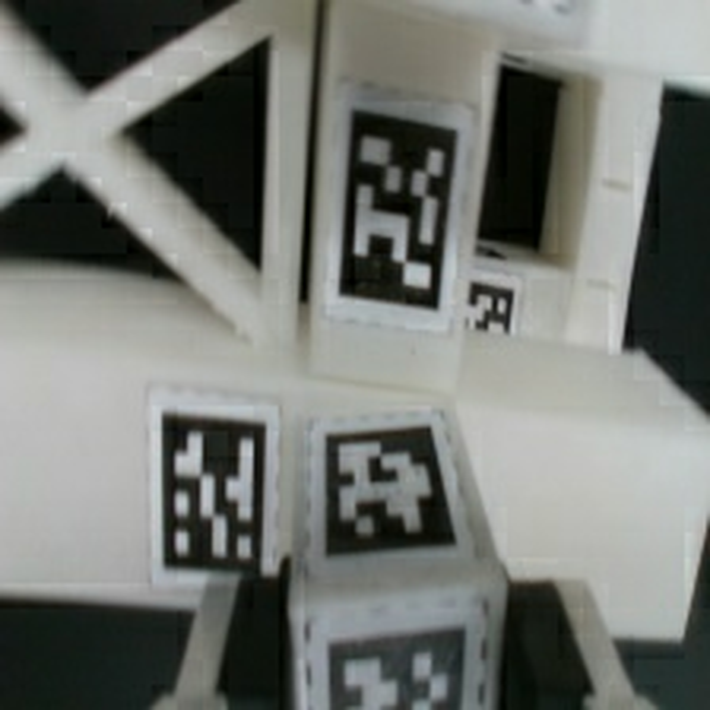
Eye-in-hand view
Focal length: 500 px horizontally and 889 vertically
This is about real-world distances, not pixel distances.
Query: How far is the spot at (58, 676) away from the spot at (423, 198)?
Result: approx. 215 millimetres
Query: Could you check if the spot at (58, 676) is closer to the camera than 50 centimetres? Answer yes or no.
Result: yes
